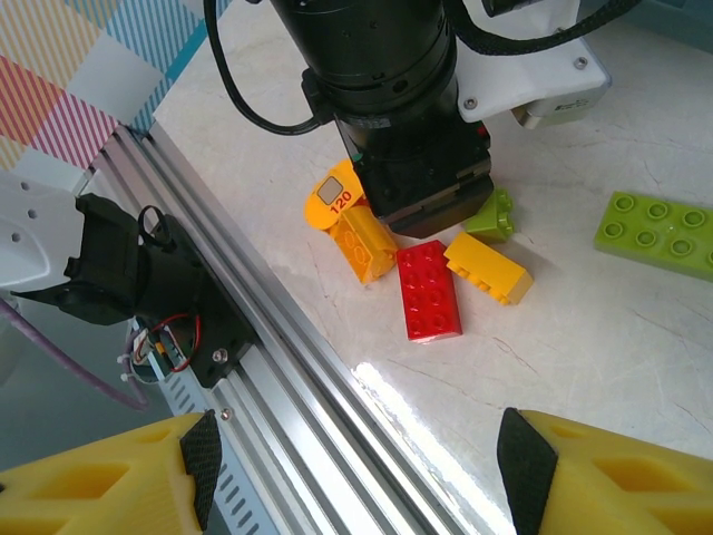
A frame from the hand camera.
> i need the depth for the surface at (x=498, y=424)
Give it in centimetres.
26.5 centimetres from the camera.
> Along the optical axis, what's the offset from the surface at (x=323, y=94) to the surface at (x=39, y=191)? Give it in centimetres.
9.8 centimetres farther.
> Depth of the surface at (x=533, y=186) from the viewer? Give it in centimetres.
I'd estimate 28.9 centimetres.
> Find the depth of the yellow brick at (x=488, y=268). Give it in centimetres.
I'd say 26.0 centimetres.
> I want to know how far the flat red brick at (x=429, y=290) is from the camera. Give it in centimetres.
The camera is 29.0 centimetres from the flat red brick at (x=429, y=290).
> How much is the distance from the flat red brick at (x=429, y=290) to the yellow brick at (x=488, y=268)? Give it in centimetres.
The distance is about 4.5 centimetres.
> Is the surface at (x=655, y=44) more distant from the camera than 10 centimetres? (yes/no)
yes
